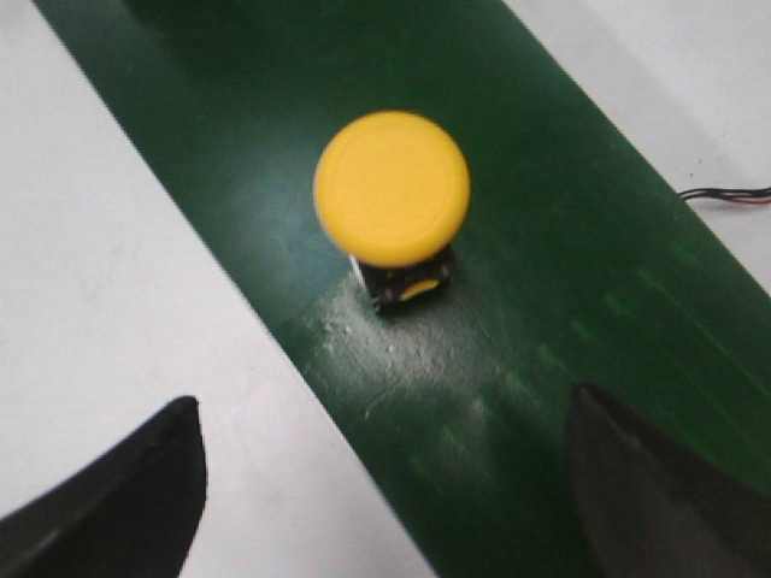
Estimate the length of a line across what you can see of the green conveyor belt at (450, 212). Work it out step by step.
Physical span ≈ 14.6 cm
Edge pixels: (275, 336), (596, 109)
Span in the image = √((596 − 275)² + (336 − 109)²) = 393 px
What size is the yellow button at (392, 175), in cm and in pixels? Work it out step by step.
Physical span ≈ 3.6 cm
Edge pixels: (392, 111), (392, 266)
Span in the image = 266 − 111 = 155 px
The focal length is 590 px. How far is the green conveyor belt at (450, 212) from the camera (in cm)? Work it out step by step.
Distance = focal length × physical span / span in the image = 590 × 14.6 / 393 = 21.9 cm
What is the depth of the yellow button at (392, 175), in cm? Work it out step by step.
Distance = focal length × physical span / span in the image = 590 × 3.6 / 155 = 13.7 cm
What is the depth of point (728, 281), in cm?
20.8
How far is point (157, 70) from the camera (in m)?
0.235
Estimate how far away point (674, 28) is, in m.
0.306
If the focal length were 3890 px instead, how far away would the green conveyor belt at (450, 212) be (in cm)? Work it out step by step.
Distance = focal length × physical span / span in the image = 3890 × 14.6 / 393 = 144.5 cm
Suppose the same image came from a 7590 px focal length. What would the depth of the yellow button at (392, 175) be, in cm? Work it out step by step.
Distance = focal length × physical span / span in the image = 7590 × 3.6 / 155 = 176.3 cm
